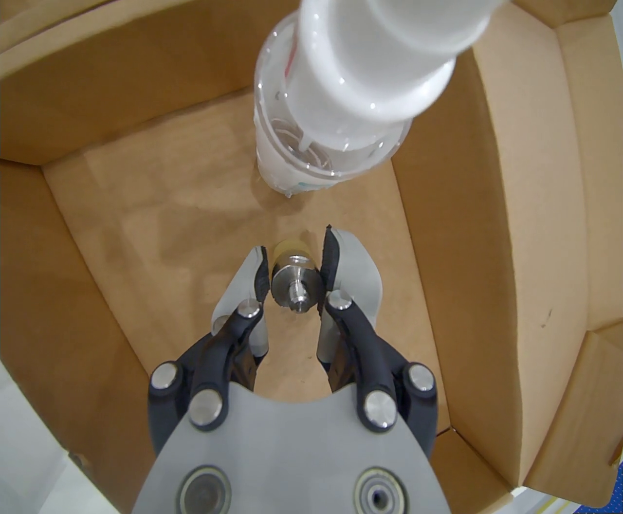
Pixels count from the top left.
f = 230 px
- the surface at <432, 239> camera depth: 14.6 cm
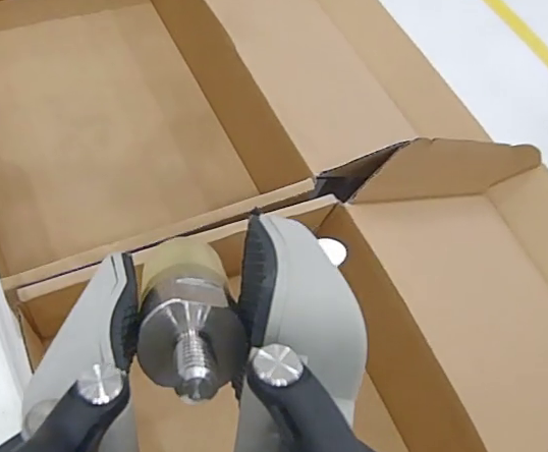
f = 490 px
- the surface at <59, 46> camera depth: 42.0 cm
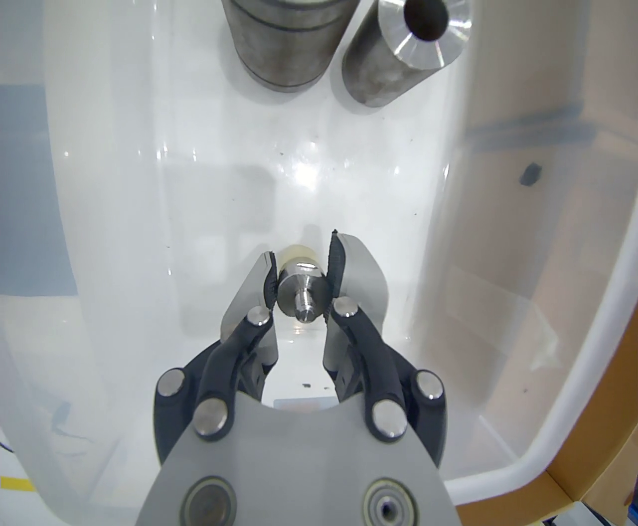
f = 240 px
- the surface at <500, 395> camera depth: 11.0 cm
